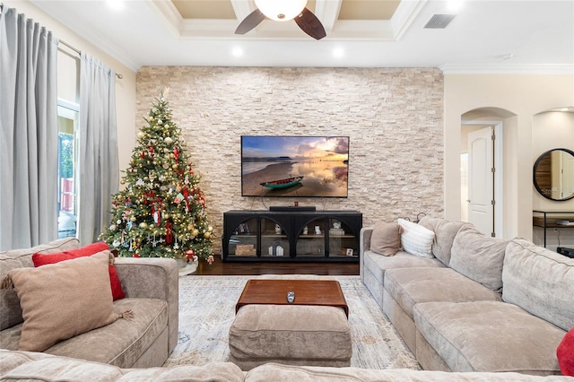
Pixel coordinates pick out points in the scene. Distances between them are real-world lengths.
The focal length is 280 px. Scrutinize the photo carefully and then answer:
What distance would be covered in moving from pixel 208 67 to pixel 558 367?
16.3 ft

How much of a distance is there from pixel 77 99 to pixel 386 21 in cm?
402

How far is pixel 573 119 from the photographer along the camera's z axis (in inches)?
192

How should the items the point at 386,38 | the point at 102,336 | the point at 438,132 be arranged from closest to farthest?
the point at 102,336
the point at 386,38
the point at 438,132

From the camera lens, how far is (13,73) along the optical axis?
2.52 metres

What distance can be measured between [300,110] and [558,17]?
3.23 metres

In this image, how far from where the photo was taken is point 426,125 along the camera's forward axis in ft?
15.1

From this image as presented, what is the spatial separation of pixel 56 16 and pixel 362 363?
444cm

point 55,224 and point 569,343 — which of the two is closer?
point 569,343

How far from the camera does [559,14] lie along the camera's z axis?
3158 mm

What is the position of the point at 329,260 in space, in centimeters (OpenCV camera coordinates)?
(64, 105, 430)

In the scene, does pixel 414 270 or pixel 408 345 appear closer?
pixel 408 345

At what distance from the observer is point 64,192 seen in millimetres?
3396

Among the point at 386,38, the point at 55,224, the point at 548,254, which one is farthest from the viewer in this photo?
the point at 386,38

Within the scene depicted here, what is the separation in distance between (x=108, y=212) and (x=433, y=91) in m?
5.16

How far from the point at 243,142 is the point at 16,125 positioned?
8.69 feet

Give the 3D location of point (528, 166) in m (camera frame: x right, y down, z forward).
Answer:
(3.90, -0.40, 4.59)

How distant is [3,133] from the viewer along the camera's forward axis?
8.07 feet

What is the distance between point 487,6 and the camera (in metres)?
3.01

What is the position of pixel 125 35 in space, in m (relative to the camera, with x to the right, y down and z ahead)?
(-2.07, -1.99, 3.64)

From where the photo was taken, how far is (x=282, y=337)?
5.13 feet

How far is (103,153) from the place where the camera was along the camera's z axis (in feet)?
12.4

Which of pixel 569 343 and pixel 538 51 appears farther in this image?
pixel 538 51
